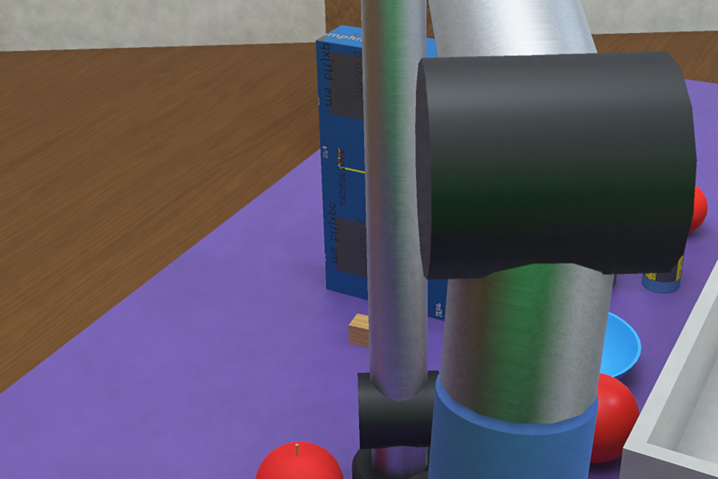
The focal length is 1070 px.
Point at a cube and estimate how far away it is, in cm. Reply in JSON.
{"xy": [359, 331], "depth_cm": 112.5}
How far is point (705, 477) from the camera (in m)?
0.78
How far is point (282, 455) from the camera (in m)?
0.88
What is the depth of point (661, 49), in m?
3.75
